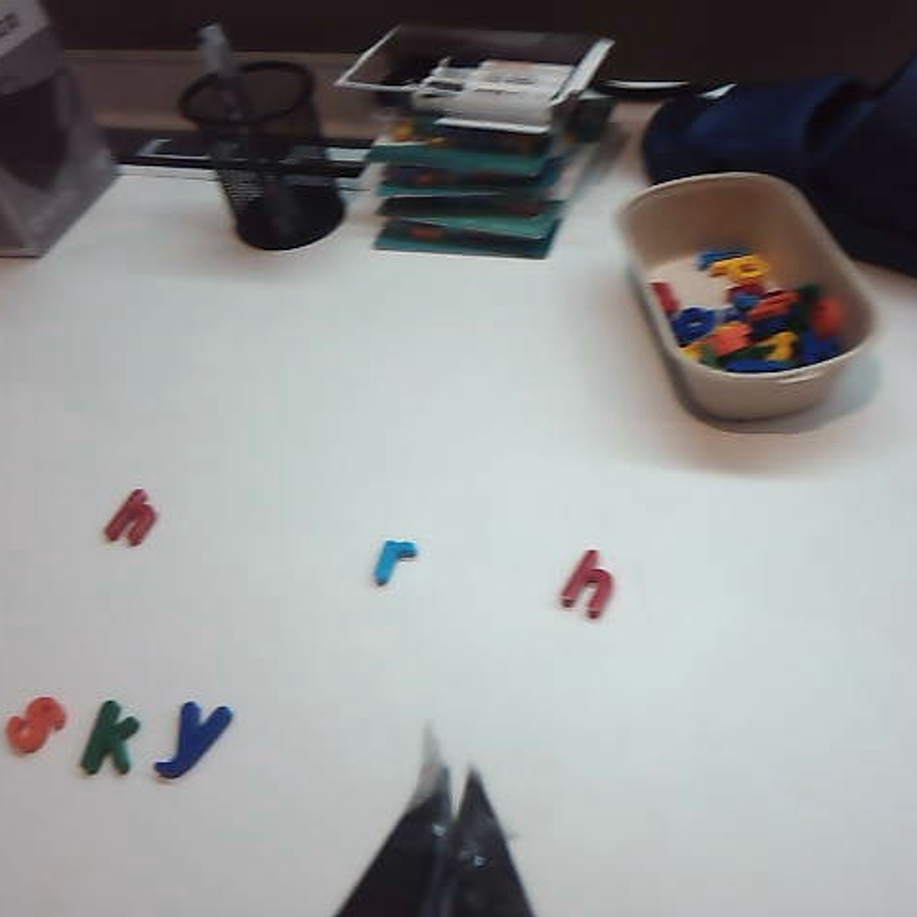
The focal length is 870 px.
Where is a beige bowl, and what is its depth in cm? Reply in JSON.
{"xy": [682, 218], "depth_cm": 56.4}
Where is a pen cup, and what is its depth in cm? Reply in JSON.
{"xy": [258, 123], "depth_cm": 56.8}
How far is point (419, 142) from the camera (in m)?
0.624
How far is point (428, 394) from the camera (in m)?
0.520
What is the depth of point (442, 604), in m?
0.417
